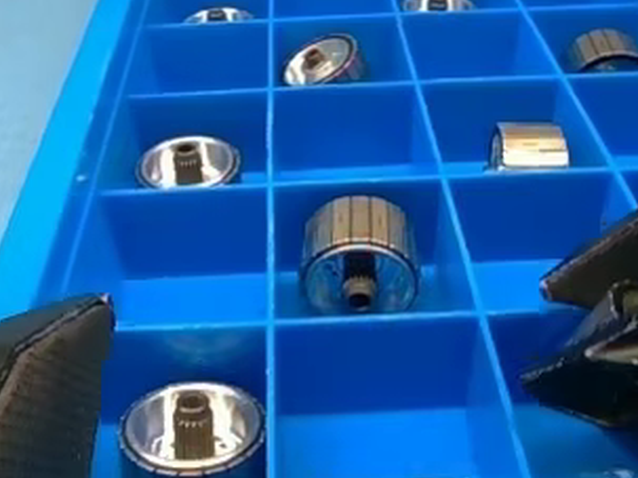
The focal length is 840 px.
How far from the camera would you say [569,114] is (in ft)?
0.920

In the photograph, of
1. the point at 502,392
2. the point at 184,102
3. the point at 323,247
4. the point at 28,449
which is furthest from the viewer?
the point at 184,102

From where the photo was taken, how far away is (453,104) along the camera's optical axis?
0.965 feet

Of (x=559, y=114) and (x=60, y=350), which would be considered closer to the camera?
(x=60, y=350)

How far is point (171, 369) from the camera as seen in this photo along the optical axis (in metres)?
0.210

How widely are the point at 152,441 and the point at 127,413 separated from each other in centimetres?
1.0

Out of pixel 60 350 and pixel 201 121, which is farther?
pixel 201 121

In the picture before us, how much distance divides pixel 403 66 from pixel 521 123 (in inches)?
2.66

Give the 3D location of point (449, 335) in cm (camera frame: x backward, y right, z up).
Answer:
(-20.7, 3.2, -2.4)

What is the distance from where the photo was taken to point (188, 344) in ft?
0.677

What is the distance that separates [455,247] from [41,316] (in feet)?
0.509

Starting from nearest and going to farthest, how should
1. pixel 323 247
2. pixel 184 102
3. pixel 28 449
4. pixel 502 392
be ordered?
pixel 28 449
pixel 502 392
pixel 323 247
pixel 184 102

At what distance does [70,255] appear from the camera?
213mm

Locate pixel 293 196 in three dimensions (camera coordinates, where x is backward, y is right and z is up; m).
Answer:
(-0.243, -0.007, 0.012)

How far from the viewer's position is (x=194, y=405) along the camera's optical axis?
7.80 inches

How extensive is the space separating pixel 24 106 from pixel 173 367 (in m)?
0.198

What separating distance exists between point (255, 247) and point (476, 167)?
9.4cm

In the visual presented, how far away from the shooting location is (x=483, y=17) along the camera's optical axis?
0.335 meters

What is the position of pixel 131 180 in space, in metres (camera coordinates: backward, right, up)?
(-0.276, -0.063, 0.020)

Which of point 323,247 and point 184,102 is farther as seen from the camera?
point 184,102

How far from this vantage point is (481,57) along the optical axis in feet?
1.127

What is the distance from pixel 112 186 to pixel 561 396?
144 mm

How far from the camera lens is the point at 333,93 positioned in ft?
0.942
